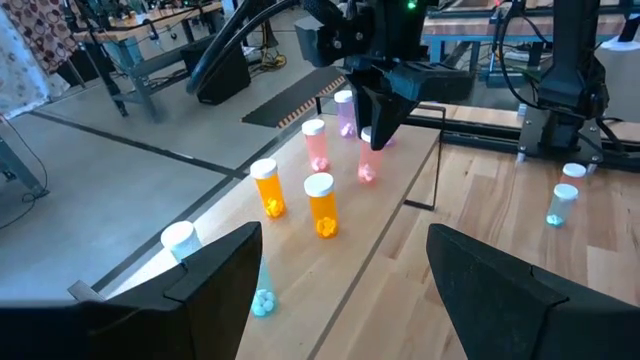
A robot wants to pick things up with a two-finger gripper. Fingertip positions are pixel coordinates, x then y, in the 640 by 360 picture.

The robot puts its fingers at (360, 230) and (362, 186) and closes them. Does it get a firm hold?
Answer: No

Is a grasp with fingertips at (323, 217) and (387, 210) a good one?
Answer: No

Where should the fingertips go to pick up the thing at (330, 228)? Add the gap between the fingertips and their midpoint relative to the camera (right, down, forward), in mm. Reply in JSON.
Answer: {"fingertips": [[299, 212], [347, 202]], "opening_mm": 46, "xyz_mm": [1, 23, 302]}

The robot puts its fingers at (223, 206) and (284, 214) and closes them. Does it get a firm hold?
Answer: No

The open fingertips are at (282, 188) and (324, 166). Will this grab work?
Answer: No

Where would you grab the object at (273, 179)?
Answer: [[255, 205], [281, 174]]

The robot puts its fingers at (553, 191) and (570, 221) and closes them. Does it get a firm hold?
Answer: Yes

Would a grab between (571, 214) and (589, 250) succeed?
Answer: No

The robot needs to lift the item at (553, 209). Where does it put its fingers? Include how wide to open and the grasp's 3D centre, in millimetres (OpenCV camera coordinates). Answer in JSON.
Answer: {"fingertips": [[545, 192], [577, 220]], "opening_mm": 64, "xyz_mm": [342, 33, 461]}

